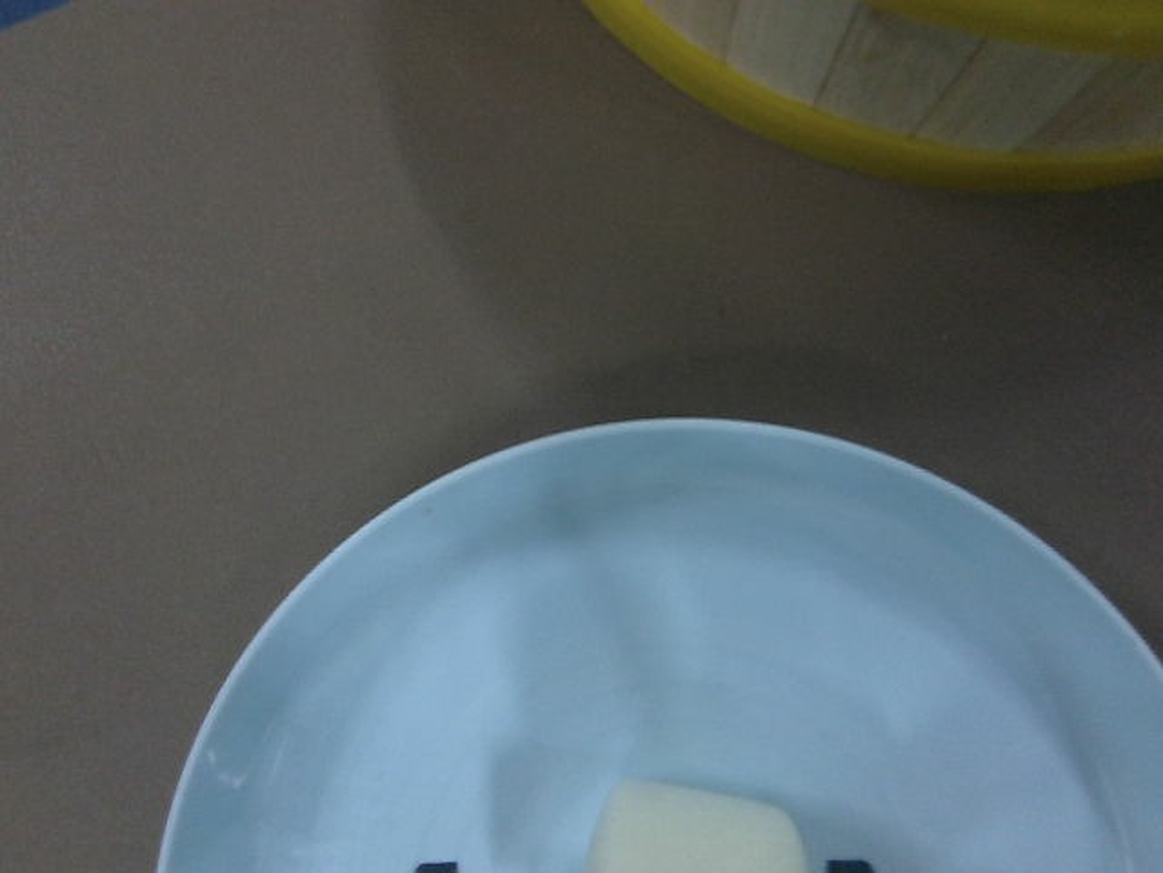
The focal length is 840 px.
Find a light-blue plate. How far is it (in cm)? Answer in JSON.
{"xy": [756, 610], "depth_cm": 15.9}
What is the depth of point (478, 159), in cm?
17.3
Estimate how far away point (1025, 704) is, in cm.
15.0
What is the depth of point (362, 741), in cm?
16.2
